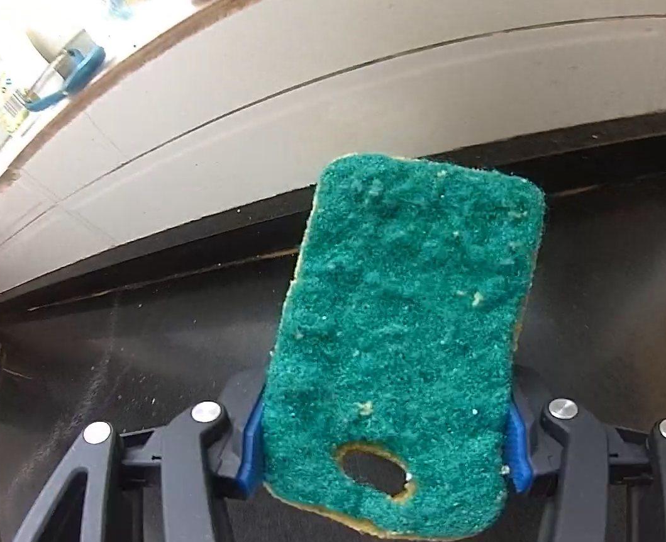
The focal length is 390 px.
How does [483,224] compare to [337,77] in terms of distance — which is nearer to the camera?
[483,224]

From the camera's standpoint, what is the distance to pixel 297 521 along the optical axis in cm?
24.9

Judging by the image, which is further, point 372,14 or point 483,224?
point 372,14

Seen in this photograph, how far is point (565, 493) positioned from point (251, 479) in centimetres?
6.3

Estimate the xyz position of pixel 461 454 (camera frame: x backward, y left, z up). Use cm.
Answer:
(-8.1, -2.9, -4.4)

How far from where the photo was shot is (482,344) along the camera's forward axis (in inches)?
3.37

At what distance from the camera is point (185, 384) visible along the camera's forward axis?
337 millimetres

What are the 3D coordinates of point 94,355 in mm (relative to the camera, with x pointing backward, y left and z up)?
(-409, 299, -107)

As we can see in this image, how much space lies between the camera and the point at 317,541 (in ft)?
0.781

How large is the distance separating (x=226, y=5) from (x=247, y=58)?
0.041 metres

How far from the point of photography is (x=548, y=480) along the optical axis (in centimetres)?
6.4

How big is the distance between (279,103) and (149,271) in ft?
0.866

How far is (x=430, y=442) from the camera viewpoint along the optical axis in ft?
0.273

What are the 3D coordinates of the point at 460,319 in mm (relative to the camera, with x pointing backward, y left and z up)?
(-88, -30, -12)

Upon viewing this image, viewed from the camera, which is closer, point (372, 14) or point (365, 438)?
point (365, 438)

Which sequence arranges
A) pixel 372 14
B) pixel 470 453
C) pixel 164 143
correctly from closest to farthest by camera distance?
1. pixel 470 453
2. pixel 372 14
3. pixel 164 143

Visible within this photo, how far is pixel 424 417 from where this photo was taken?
85 millimetres

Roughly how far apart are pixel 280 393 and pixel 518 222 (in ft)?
0.235

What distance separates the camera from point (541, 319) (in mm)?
243

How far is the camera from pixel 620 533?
5.20 inches

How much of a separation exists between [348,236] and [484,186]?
3.6cm

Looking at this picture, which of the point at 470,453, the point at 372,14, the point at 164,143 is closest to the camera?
the point at 470,453
